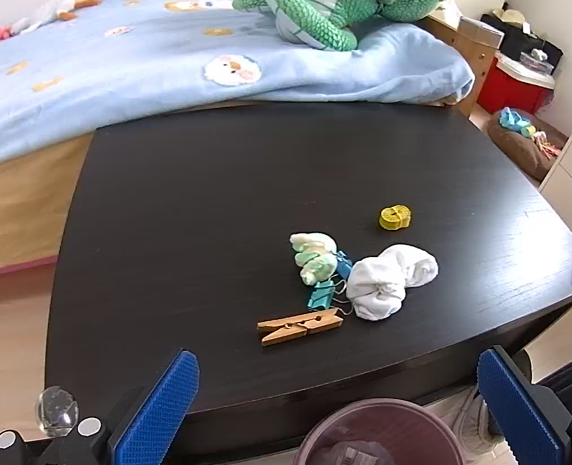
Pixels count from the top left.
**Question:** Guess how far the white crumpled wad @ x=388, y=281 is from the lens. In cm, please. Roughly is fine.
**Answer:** 24 centimeters

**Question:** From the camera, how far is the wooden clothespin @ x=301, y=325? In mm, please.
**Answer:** 236 millimeters

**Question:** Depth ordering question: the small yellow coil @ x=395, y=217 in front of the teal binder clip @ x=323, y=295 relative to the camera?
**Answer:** Nope

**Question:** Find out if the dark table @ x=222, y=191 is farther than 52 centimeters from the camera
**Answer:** Nope

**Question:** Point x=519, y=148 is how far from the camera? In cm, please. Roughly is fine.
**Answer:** 112 centimeters

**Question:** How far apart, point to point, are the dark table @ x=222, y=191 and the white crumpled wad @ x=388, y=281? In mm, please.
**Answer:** 190 millimeters

